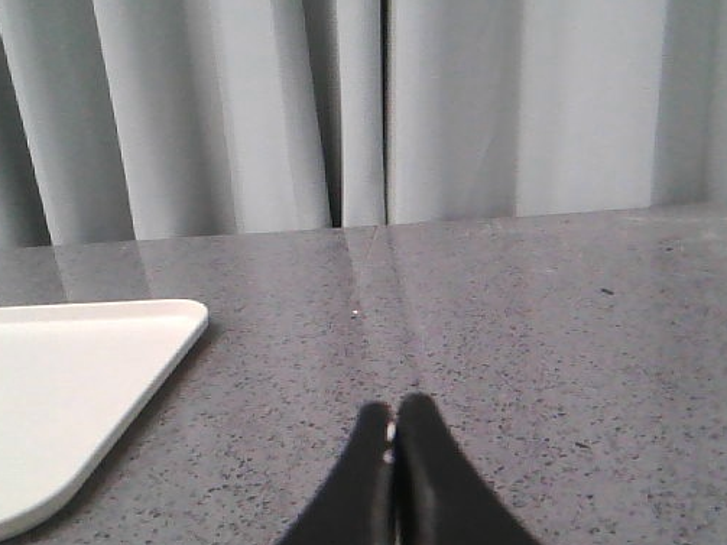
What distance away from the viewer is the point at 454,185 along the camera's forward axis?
649 millimetres

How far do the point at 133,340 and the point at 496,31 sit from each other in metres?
0.398

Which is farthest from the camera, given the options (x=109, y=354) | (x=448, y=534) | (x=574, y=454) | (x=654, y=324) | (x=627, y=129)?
(x=627, y=129)

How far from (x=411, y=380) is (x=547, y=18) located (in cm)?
38.6

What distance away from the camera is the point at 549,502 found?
0.268 m

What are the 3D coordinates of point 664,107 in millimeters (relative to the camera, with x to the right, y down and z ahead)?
(255, -140, 595)

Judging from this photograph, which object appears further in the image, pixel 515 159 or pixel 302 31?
pixel 515 159

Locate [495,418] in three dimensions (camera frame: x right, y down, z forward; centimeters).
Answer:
(6.0, 6.7, 32.5)

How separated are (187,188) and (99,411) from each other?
1.138 feet

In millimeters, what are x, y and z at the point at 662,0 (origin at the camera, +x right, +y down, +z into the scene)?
(238, -217, 559)

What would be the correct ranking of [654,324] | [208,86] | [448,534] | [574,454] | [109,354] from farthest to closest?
[208,86] > [109,354] > [654,324] > [574,454] > [448,534]

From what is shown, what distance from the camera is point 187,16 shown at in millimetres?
634

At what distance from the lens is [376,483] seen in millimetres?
86

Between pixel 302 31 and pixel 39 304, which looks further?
pixel 302 31

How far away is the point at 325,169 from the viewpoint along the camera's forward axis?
657 mm

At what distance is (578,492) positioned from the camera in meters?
0.272

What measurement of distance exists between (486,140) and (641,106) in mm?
135

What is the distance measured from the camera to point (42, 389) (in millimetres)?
398

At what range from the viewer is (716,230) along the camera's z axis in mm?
544

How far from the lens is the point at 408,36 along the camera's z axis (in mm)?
588

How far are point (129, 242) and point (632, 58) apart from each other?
0.472 m

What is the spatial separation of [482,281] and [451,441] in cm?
40.1

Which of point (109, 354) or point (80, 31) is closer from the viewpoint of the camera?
point (109, 354)
